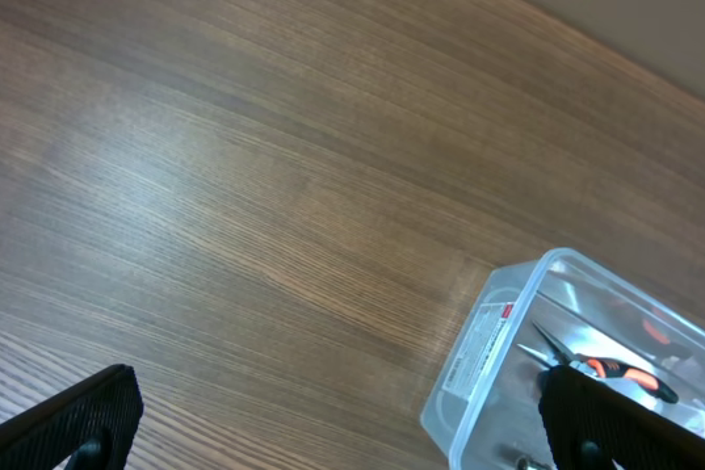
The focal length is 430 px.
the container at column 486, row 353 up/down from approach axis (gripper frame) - down: 14.1 centimetres
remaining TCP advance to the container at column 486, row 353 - 17.0 centimetres
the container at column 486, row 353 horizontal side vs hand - right
